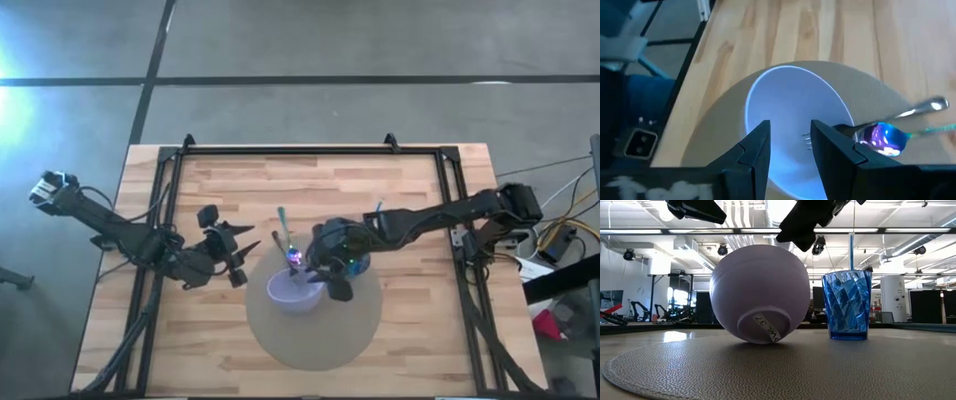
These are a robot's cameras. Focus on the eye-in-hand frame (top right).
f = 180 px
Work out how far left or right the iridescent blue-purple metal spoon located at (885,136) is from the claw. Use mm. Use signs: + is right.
121
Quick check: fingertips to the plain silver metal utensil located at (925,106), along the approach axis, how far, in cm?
13.2
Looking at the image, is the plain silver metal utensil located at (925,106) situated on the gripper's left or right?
right
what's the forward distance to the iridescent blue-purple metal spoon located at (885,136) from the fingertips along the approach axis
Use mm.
92
